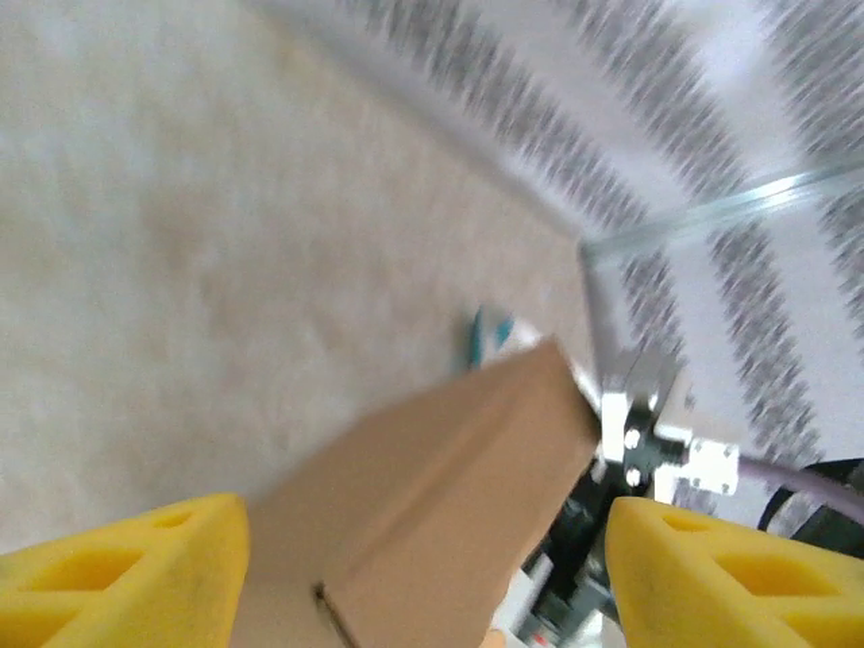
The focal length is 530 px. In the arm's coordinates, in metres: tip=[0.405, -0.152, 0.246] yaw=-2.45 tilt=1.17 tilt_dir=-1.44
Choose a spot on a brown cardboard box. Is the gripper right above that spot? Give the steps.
Brown cardboard box: at (394, 543)
Going straight down, the gripper lands at: (6, 549)
Gap right in the image ≈ 0.043 m
Gap up in the image ≈ 0.000 m
Image right, in the arm's axes = (cos(yaw), sin(yaw)) = (cos(-2.45), sin(-2.45)) = (-0.770, -0.638)
Image up, in the arm's axes = (-sin(yaw), cos(yaw)) = (0.638, -0.770)
Move = gap right × image right + gap up × image up = 0.043 × (-0.770, -0.638) + 0.000 × (0.638, -0.770) = (-0.033, -0.027) m
Target = tip + move = (0.405, -0.152) + (-0.033, -0.027) = (0.372, -0.179) m
Length of the move = √((-0.033)² + (-0.027)²) = 0.043 m
Lined up (within 0.02 m)? 0.043 ≥ 0.02, so no
